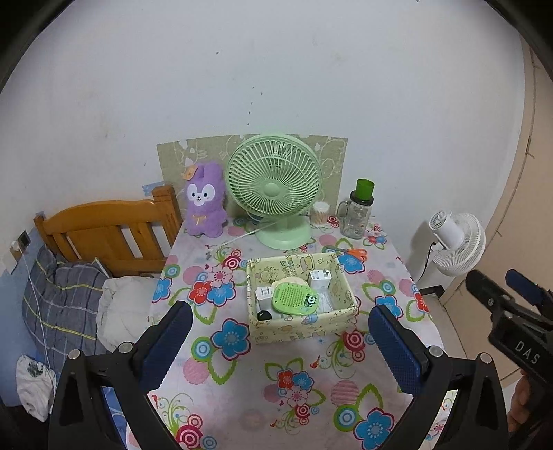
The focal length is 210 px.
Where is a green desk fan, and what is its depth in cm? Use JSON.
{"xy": [273, 175], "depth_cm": 41.8}
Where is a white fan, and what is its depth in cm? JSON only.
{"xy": [459, 233], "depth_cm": 62.9}
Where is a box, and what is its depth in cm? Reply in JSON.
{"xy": [265, 271], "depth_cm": 46.2}
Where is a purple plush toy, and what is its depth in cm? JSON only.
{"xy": [206, 216], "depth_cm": 60.1}
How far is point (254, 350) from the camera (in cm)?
38.5
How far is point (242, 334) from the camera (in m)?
0.411
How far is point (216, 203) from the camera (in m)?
0.600
